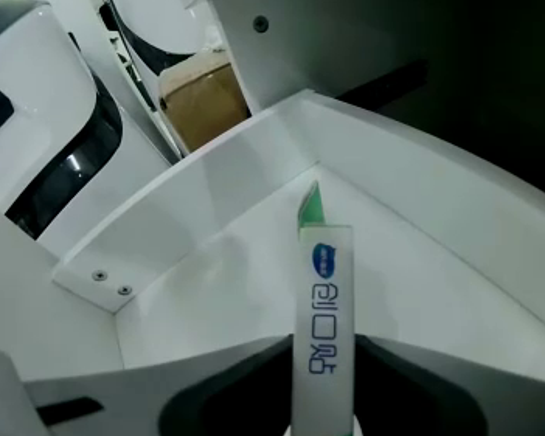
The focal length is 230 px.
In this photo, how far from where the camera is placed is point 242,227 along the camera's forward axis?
24.3 cm

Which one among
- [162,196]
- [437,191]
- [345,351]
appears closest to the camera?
[345,351]

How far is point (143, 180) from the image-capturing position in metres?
0.661

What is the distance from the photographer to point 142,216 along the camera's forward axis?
0.677ft

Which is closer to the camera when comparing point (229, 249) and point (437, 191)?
point (437, 191)

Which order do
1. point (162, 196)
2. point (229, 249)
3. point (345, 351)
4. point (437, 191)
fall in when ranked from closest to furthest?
point (345, 351), point (437, 191), point (162, 196), point (229, 249)

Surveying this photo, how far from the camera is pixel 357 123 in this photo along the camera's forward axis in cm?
17.1

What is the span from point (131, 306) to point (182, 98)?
25.7 cm

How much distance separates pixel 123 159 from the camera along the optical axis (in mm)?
588

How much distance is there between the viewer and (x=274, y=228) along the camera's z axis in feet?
0.755

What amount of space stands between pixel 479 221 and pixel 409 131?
0.081 metres

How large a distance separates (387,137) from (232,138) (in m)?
0.134

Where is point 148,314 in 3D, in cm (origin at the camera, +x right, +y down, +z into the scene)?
(-12.7, 9.4, 22.1)

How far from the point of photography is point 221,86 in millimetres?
300

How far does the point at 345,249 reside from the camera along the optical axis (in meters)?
0.093

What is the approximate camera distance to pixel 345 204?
21.9cm

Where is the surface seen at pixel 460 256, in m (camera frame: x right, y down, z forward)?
(0.148, 0.032, 0.148)

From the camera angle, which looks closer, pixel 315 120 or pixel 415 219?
pixel 415 219

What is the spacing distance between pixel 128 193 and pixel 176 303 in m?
0.530

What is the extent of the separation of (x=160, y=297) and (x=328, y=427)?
20.5 centimetres

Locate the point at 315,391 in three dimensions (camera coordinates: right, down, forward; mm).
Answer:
(14, 68, 78)

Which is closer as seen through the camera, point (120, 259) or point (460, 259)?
point (460, 259)

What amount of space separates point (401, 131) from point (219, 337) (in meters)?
0.217
